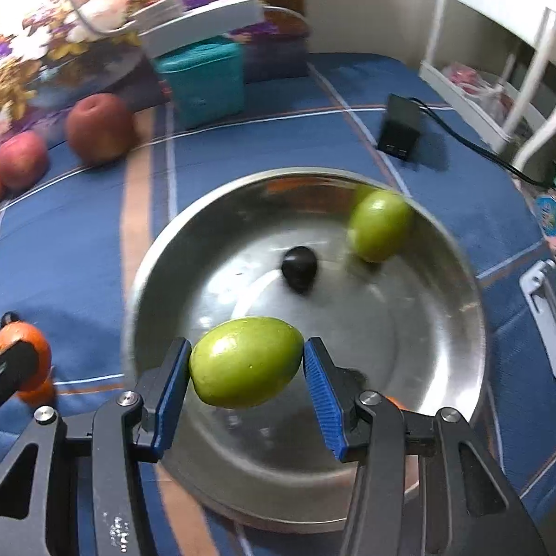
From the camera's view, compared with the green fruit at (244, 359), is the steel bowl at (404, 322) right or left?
Right.
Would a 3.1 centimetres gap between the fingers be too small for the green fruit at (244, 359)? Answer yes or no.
Yes.
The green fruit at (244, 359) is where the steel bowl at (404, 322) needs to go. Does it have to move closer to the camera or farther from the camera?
Closer.
